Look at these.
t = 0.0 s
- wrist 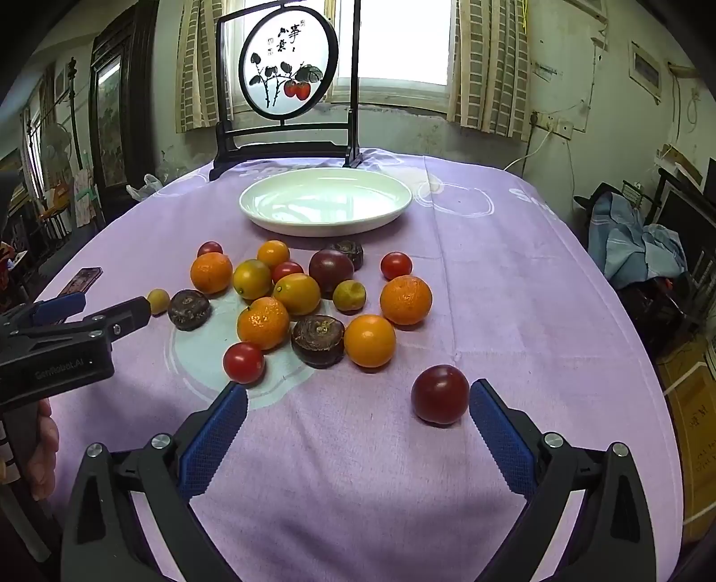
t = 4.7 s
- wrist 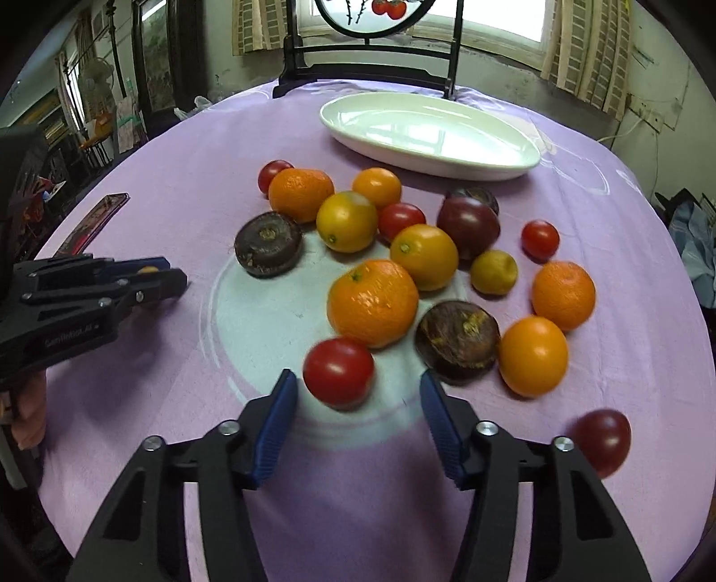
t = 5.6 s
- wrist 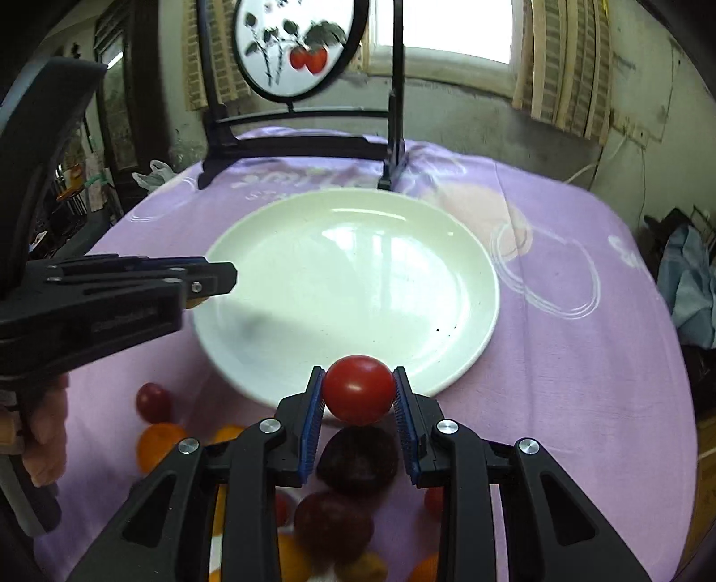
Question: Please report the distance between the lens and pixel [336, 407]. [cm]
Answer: 10.1 cm

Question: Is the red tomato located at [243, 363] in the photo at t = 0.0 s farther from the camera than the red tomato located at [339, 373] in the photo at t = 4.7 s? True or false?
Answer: true

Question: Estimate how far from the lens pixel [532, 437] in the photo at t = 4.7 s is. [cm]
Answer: 10.6 cm

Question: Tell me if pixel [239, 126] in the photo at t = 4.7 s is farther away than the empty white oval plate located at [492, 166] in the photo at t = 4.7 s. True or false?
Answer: true

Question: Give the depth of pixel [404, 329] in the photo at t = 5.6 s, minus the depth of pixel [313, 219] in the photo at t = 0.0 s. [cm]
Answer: -15.7 cm

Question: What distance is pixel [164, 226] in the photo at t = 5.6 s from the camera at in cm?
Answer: 32.6 cm

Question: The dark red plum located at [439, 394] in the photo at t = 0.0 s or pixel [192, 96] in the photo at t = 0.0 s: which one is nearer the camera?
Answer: the dark red plum located at [439, 394] in the photo at t = 0.0 s

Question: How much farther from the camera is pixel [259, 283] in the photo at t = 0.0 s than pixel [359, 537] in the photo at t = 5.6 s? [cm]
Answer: 14.0 cm

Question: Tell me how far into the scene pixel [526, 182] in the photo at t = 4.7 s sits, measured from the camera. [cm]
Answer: 23.7 cm

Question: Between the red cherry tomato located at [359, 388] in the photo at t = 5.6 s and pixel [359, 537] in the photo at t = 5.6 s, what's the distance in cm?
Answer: 8.1 cm

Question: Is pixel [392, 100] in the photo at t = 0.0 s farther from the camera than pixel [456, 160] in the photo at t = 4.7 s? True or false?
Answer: true

